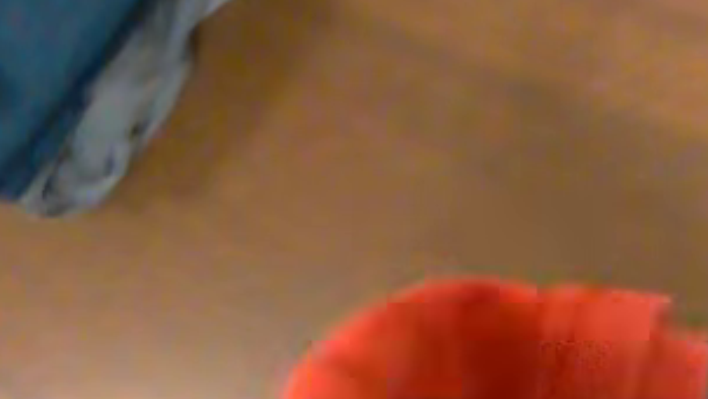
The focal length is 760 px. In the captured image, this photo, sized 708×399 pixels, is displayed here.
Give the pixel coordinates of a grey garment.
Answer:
[141,95]

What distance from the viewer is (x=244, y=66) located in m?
0.37

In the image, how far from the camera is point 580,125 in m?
0.28

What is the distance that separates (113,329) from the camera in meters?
0.36

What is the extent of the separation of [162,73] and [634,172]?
0.722ft

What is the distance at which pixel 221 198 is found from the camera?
0.35 meters

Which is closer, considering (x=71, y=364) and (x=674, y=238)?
(x=674, y=238)

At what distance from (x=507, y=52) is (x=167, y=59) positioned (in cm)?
16.1

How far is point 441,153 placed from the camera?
0.31m

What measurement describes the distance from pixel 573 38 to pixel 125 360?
0.791 ft

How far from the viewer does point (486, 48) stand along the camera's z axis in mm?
311

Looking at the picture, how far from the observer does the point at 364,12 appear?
1.127ft

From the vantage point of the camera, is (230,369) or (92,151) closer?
(230,369)

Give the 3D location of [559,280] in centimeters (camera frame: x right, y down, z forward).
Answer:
(7.4, 2.9, 27.3)

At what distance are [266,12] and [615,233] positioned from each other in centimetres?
19.9

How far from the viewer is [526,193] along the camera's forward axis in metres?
0.29

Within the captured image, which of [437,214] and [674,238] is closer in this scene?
[674,238]

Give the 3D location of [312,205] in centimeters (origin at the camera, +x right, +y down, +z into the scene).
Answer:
(-1.7, 0.2, 32.9)
